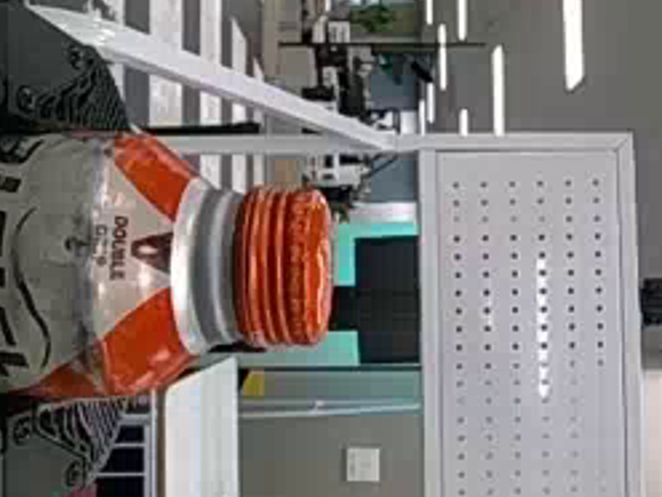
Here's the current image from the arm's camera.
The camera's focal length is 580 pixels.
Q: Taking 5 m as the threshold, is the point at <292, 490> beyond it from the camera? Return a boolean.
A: false
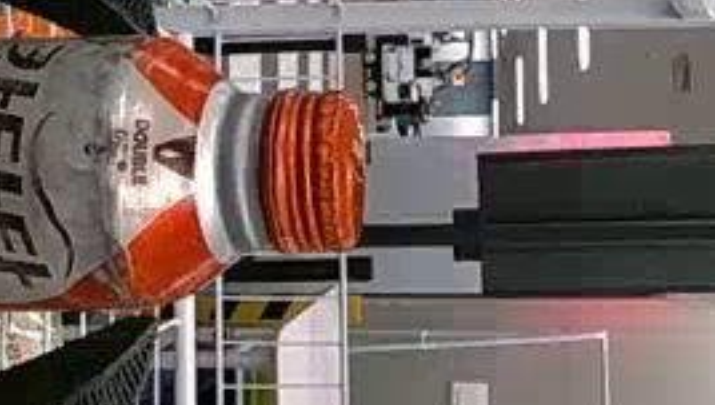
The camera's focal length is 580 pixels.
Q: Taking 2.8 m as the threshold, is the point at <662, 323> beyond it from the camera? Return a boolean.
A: false
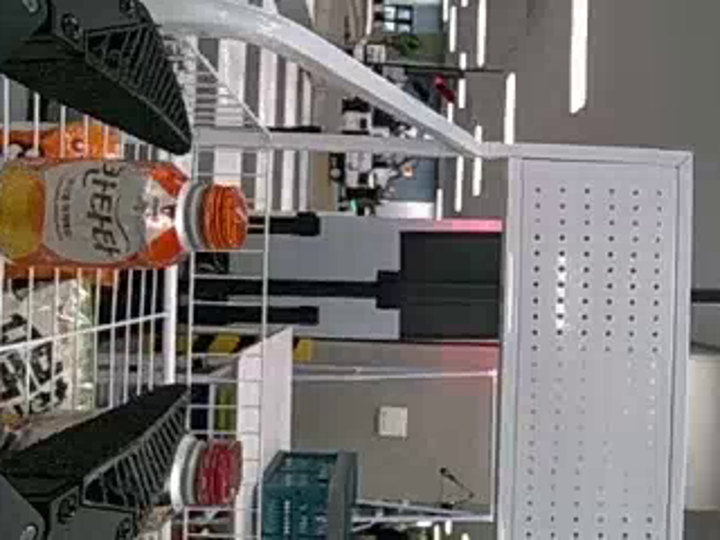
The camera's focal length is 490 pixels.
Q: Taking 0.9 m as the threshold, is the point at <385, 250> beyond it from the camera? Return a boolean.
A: true
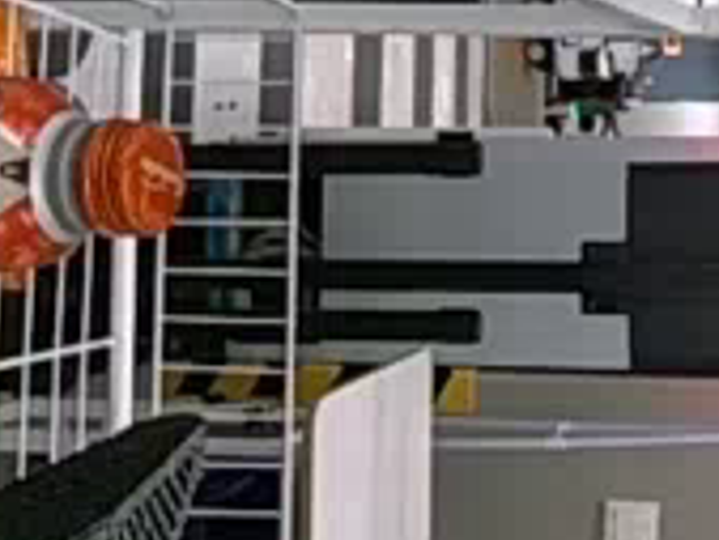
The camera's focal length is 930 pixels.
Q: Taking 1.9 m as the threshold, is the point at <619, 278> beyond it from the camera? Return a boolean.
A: false
